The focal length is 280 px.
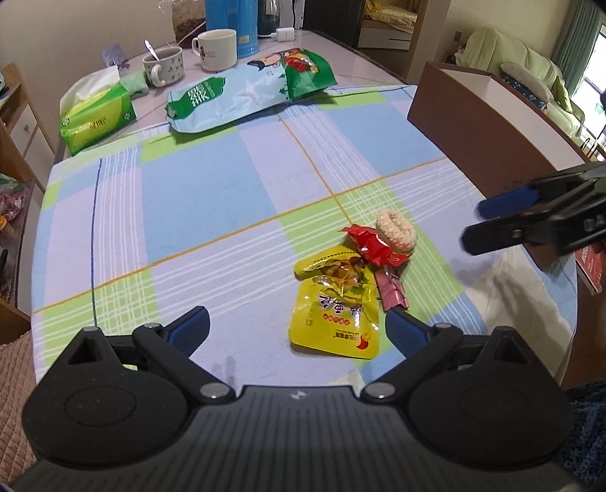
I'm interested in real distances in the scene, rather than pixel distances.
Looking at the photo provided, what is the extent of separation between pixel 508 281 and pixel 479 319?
0.08 m

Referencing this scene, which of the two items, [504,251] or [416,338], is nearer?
[416,338]

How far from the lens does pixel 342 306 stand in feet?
0.78

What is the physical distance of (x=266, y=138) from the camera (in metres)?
0.38

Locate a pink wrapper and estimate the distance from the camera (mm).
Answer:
(392,291), 245 mm

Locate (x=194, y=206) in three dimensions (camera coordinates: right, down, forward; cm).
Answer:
(-11.7, -3.9, 30.3)

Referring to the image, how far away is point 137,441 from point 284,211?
0.28 metres

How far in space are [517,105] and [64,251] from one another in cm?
80.8

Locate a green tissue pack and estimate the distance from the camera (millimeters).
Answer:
(94, 121), 344 millimeters

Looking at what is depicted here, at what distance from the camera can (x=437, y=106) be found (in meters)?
0.37

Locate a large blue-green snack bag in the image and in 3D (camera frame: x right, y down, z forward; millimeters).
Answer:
[246, 94], at (-78, -222, 383)

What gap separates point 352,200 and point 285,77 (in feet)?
0.78

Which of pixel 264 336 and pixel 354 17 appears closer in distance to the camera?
pixel 264 336

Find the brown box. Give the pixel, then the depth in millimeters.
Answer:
(485, 125), 304 millimeters

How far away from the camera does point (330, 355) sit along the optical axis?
0.739 feet

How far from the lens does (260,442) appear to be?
1.72 inches

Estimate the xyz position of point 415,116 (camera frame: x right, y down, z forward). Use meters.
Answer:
(0.200, -0.214, 0.421)

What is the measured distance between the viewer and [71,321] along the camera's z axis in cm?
21.5

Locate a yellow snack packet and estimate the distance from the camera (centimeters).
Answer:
(335,313), 23.5 centimeters

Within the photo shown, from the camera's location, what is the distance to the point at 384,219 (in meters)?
0.29

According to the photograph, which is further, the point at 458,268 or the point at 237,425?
the point at 458,268

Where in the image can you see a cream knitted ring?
[395,229]

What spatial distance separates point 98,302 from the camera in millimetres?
230
